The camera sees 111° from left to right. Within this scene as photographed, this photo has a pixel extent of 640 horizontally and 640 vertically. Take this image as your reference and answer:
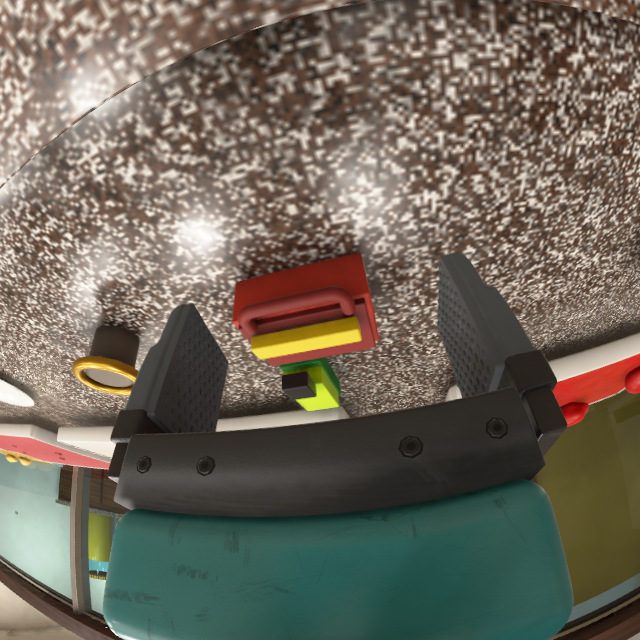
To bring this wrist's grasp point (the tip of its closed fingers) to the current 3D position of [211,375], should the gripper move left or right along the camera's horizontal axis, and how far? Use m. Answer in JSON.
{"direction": "left", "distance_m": 0.045}

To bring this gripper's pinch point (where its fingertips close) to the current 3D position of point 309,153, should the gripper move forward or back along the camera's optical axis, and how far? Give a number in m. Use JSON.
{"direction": "forward", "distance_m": 0.086}

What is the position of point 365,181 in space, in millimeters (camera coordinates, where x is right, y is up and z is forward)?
(36, 108, 242)

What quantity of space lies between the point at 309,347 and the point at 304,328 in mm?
19

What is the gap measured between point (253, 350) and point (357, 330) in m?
0.096

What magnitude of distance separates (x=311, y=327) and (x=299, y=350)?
27 mm

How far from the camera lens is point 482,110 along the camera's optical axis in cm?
18.5

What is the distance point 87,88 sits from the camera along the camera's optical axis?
12.0cm

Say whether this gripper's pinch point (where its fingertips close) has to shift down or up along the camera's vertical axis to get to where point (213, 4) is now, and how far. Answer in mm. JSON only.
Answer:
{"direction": "up", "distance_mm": 146}

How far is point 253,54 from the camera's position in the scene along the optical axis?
151 millimetres

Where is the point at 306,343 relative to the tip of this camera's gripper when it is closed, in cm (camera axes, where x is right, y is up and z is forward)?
(-1.2, -2.3, 16.1)

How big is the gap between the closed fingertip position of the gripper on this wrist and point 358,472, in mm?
80

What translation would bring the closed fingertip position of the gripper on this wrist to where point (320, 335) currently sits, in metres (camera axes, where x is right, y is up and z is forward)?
(0.000, -0.015, 0.155)

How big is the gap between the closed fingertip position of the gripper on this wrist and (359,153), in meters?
0.151

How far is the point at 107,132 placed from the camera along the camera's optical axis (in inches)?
6.89

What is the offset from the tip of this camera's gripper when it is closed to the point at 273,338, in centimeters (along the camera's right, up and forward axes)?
(-4.2, -1.9, 16.5)

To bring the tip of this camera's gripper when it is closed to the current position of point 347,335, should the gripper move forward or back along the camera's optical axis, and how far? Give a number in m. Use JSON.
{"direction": "forward", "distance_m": 0.155}

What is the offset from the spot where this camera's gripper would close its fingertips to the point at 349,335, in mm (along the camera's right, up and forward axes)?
(25, -15, 155)

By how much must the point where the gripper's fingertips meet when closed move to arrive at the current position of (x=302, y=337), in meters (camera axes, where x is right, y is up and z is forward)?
(-0.016, -0.017, 0.158)

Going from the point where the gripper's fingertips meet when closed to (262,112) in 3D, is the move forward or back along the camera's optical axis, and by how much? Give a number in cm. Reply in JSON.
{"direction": "forward", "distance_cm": 5.5}
